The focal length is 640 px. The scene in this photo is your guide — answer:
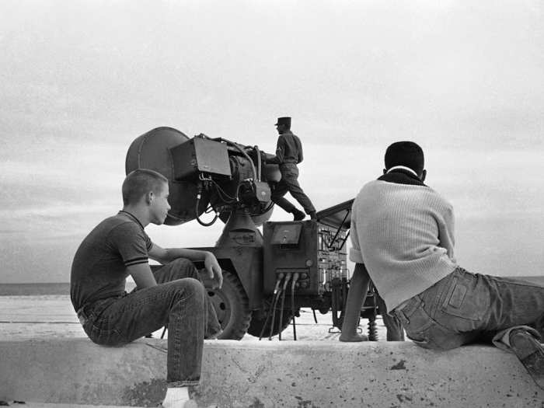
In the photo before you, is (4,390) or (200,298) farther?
(4,390)

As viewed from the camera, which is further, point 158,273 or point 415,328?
point 158,273

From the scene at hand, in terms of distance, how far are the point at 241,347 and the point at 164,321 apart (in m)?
0.47

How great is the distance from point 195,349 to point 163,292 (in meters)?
0.35

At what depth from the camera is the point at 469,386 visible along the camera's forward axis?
3248mm

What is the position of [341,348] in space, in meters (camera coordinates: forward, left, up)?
(3.47, -0.38, -0.79)

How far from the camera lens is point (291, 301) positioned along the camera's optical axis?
8.30 m

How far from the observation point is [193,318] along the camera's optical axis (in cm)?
338

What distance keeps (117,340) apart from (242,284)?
4.85 m

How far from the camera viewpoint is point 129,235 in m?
3.54

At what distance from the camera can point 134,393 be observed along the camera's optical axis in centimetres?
377

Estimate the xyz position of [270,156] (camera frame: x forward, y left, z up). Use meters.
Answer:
(9.77, 0.02, 0.73)

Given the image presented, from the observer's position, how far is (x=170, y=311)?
11.2ft

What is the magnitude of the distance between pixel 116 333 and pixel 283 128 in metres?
6.44

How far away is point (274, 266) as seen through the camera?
28.2ft

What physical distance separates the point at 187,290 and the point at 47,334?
884 cm

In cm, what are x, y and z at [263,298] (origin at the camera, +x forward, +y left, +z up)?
(875, 11, -129)

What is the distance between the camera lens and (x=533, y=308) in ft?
10.6

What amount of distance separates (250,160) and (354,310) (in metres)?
5.74

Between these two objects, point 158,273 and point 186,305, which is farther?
point 158,273

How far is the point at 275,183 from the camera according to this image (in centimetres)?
981
